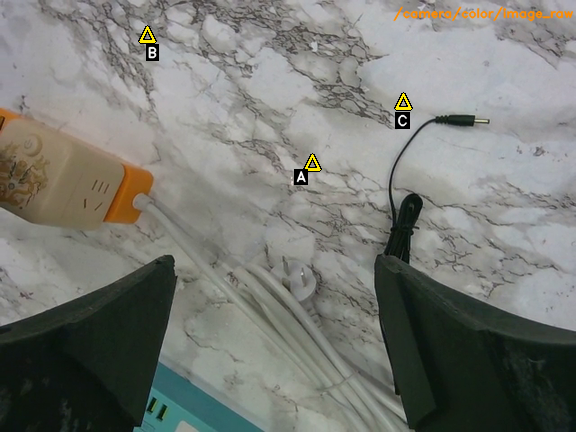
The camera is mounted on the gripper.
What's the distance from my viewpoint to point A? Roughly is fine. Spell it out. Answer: twenty-eight centimetres
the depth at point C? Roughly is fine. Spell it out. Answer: twenty-seven centimetres
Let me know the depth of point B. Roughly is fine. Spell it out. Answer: thirty-one centimetres
